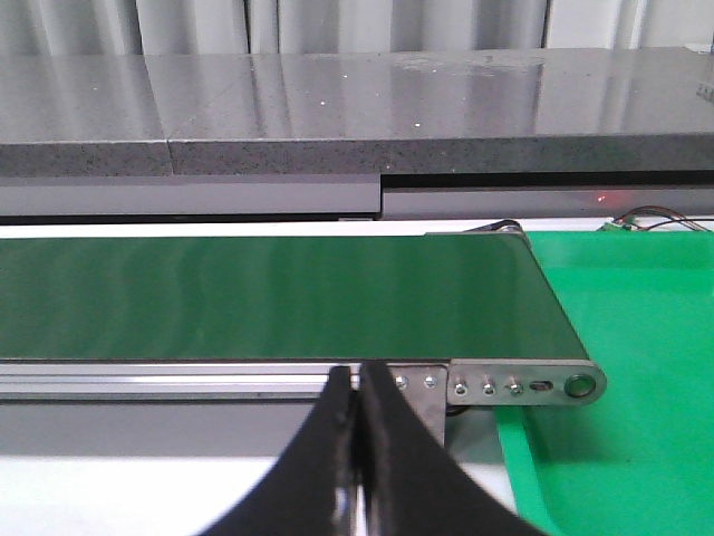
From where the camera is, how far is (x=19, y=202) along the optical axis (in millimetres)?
605

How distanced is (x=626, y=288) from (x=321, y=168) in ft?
1.016

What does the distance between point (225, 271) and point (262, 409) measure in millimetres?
96

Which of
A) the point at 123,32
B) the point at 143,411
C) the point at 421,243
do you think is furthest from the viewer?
the point at 123,32

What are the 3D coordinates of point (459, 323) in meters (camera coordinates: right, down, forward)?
(0.062, 0.040, 0.321)

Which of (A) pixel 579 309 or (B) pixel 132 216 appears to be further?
(B) pixel 132 216

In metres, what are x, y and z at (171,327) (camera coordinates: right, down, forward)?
(-0.107, 0.043, 0.324)

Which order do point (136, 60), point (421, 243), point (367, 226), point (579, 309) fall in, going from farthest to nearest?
point (136, 60) → point (367, 226) → point (579, 309) → point (421, 243)

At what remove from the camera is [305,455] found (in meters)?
0.079

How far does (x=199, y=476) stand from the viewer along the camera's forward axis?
1.036 feet

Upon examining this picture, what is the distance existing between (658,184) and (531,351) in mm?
403

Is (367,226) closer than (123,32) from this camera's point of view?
Yes

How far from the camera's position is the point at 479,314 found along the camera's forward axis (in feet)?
1.078

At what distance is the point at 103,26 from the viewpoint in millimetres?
1071

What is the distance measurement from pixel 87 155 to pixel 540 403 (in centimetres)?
49.8

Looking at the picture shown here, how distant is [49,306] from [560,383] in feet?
1.006

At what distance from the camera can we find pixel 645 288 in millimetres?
471

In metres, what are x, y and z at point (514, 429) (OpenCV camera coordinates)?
(0.088, 0.095, 0.301)

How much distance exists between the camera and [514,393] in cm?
29.1

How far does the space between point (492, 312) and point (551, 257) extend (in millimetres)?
197

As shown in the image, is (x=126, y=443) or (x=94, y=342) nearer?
(x=94, y=342)

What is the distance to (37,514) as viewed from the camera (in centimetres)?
29.6

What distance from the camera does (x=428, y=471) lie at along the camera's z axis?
7.4 centimetres
